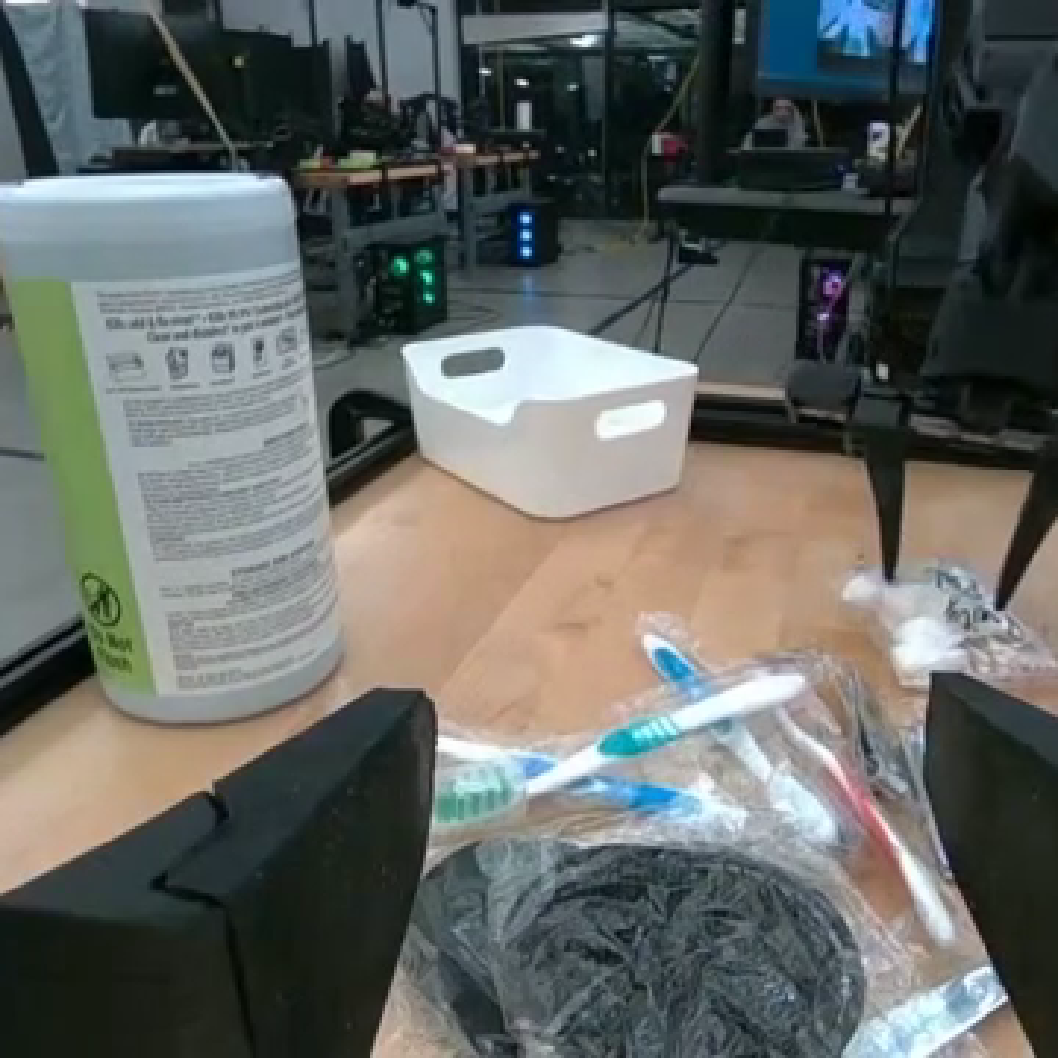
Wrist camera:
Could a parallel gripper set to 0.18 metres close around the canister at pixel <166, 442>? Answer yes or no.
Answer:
Yes
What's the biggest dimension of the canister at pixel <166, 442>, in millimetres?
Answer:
213 millimetres
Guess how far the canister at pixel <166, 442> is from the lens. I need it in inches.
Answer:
13.7 inches
